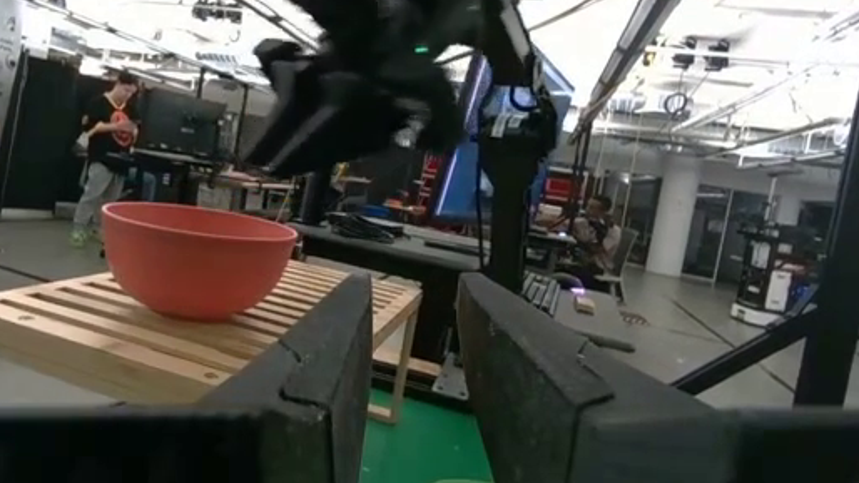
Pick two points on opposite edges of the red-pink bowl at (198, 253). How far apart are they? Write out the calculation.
Actual size ~ 12.4 cm
Opposite edges: (106, 250), (282, 275)
Apparent size = sqrt((282 - 106)**2 + (275 - 250)**2) = 178 px
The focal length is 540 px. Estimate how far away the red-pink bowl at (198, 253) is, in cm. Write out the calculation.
Distance = focal length * actual size / apparent size = 540 * 12.4 / 178 = 37.6 cm
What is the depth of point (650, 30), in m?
3.659
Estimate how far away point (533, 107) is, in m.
0.601
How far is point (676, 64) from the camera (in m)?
4.589
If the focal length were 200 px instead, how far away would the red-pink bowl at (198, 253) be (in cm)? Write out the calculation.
Distance = focal length * actual size / apparent size = 200 * 12.4 / 178 = 13.9 cm
